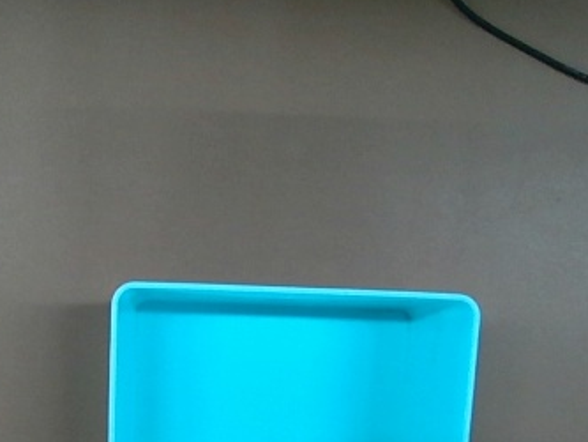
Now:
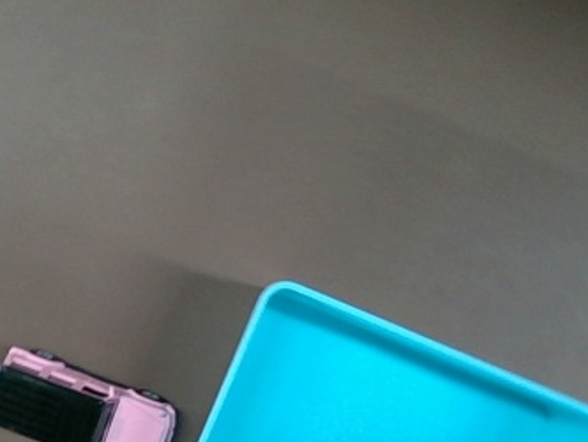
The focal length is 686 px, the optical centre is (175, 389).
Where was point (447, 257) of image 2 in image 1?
[299, 220]
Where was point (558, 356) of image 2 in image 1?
[422, 268]
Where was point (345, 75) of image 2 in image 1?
[161, 106]
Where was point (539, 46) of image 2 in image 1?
[306, 32]
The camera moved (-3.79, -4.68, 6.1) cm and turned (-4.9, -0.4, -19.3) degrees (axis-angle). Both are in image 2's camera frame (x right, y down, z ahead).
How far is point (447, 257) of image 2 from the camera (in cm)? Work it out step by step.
Same point in image 1: (299, 220)
Lens distortion: small
Corrected for the turn = (299, 220) rotated by (4.9, 0.4, 19.3) degrees = (367, 210)
Shift in x = 367 − 447 = -80 px
Pixels from centre = 367 − 175 = 192 px
Depth = (focal length × move right − pixels from centre × move ahead) ÷ shift = (686 × (-3.79) − 192 × 6.1) ÷ (-80) = (-2599.94 − 1171.2) ÷ (-80) = -3771.14 ÷ (-80) = 47.1 cm
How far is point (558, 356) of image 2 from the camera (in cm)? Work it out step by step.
Same point in image 1: (422, 268)
Lens distortion: small
Corrected for the turn = (422, 268) rotated by (4.9, 0.4, 19.3) degrees = (467, 299)
Shift in x = 467 − 558 = -91 px
Pixels from centre = 467 − 175 = 292 px
Depth = (focal length × move right − pixels from centre × move ahead) ÷ shift = (686 × (-3.79) − 292 × 6.1) ÷ (-91) = (-2599.94 − 1781.2) ÷ (-91) = -4381.14 ÷ (-91) = 48.1 cm
